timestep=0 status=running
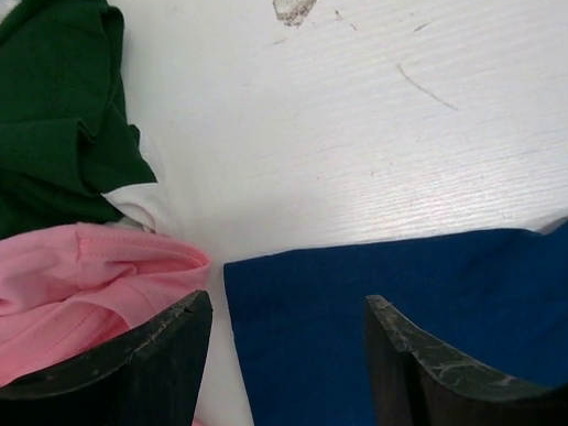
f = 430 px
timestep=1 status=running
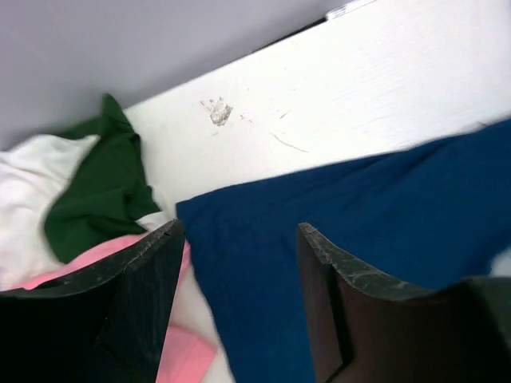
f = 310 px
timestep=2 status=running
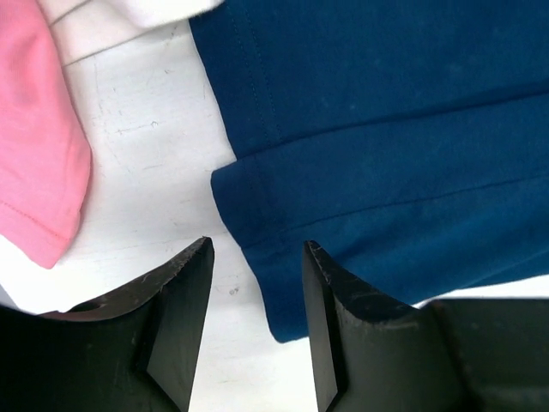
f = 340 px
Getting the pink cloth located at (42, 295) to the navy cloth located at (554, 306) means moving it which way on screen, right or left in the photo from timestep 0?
Right.
